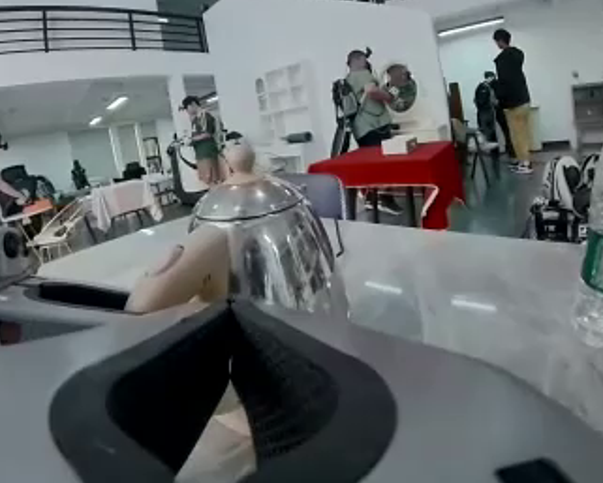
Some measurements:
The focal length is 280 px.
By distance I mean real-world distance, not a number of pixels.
Operator: Quick check: how far is the point at (459, 8) from the point at (286, 42)?
Robot: approx. 269cm
Operator: camera to the point at (468, 170) distance pls
Robot: approx. 377cm
Operator: Guess how far the point at (89, 74) is from the lens.
Robot: approx. 293cm
